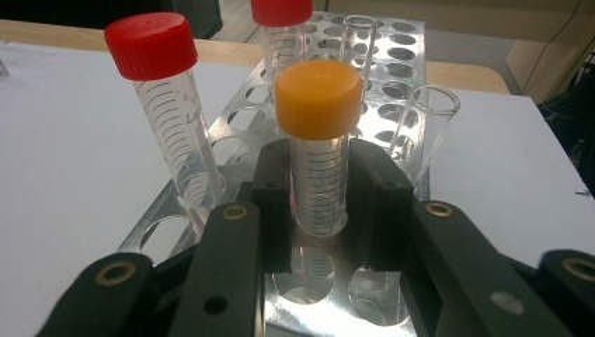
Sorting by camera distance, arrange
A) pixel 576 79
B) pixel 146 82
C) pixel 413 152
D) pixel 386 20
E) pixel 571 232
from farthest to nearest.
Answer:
pixel 576 79 > pixel 386 20 > pixel 571 232 > pixel 413 152 > pixel 146 82

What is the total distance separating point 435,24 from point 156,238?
142.2 cm

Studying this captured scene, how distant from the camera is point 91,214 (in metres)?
0.198

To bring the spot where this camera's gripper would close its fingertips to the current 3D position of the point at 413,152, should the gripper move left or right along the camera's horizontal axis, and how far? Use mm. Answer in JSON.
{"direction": "right", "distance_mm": 41}

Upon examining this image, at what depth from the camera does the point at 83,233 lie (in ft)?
0.617

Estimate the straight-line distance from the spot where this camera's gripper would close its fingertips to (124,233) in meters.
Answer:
0.143

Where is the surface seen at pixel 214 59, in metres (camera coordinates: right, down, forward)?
(-0.107, -0.139, 0.390)

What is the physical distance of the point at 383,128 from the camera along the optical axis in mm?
144

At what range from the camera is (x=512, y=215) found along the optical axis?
0.662 feet

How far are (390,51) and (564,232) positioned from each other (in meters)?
0.161

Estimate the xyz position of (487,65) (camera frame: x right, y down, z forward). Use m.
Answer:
(1.114, -0.603, 1.771)

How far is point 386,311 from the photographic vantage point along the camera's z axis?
0.078 metres

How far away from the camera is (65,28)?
455 millimetres

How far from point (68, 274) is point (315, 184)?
0.549ft

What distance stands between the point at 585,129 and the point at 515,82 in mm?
670

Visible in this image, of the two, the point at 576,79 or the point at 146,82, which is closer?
the point at 146,82

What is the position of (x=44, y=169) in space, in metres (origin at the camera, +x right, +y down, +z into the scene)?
(-0.189, 0.001, 0.226)

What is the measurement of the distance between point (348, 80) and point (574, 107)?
4.421 ft

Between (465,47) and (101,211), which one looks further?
(465,47)

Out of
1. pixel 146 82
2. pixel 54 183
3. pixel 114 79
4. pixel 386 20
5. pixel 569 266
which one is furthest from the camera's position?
pixel 114 79

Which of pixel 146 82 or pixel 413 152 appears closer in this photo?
pixel 146 82

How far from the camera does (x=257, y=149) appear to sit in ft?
0.452

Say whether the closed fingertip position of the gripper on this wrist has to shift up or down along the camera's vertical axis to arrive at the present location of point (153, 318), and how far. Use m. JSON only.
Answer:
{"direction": "down", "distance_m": 0.021}

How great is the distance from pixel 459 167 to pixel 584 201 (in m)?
0.082

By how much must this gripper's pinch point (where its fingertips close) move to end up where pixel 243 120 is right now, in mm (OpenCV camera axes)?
(-36, -31, 45)

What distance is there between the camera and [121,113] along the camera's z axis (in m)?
0.275

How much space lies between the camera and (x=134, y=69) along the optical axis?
0.247 feet
